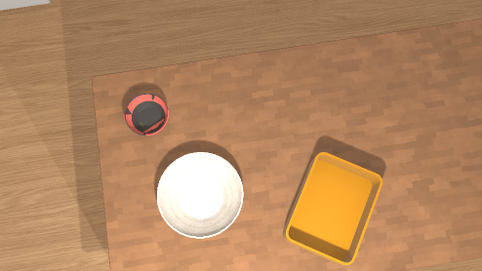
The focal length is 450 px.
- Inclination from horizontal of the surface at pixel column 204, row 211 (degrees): 0
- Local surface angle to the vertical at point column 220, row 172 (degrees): 46
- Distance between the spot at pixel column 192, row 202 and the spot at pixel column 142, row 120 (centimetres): 24
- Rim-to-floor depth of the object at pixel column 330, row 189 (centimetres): 6
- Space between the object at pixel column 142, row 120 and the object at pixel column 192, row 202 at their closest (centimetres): 8
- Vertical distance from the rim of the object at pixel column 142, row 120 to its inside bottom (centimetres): 4
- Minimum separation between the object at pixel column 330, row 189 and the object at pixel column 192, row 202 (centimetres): 11
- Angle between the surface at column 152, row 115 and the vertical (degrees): 90
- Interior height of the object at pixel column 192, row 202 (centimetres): 5
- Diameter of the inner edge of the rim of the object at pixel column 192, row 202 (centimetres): 19
